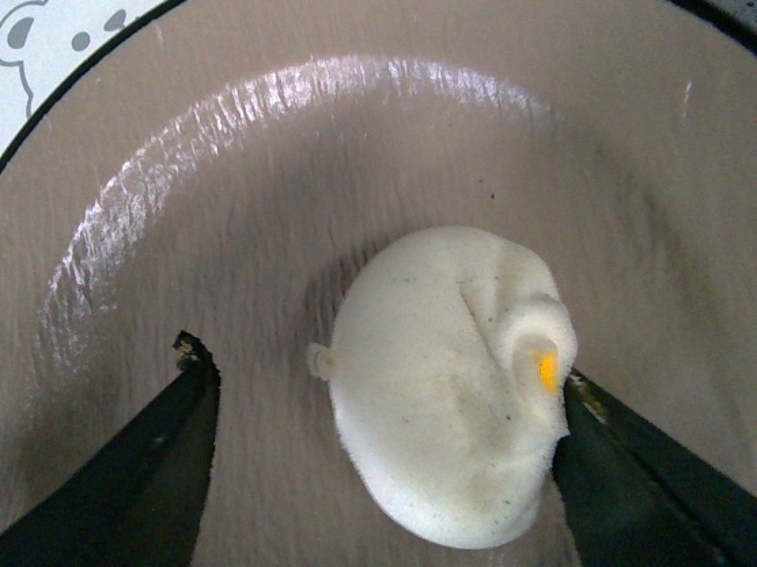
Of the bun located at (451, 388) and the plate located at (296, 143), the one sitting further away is the plate.
